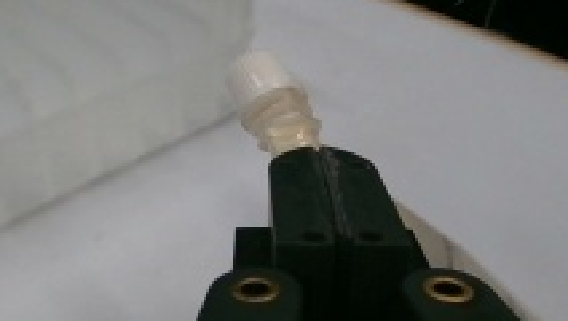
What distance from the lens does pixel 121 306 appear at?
23.4 cm

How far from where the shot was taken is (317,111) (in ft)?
1.163

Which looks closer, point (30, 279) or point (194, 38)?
point (30, 279)

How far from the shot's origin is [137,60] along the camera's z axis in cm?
35.1

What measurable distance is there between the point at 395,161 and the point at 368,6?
0.207 metres

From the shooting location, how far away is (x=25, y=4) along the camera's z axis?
0.345 m

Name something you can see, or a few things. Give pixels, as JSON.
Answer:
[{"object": "cap", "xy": [261, 89]}]

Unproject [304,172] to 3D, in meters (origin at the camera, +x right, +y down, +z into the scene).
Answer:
(0.004, 0.002, 0.106)

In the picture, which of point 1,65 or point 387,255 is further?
point 1,65

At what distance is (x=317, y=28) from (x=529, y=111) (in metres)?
0.164

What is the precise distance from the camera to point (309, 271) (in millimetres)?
81

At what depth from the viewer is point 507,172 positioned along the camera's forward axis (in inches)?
12.50

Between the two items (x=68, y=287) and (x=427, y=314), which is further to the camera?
(x=68, y=287)

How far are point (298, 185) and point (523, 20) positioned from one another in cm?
182.1

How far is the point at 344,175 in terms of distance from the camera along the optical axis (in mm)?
103

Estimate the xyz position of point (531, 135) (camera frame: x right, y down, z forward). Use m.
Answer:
(0.146, -0.015, 0.347)

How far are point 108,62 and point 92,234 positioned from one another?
0.460ft

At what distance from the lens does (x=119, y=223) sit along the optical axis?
27.1cm
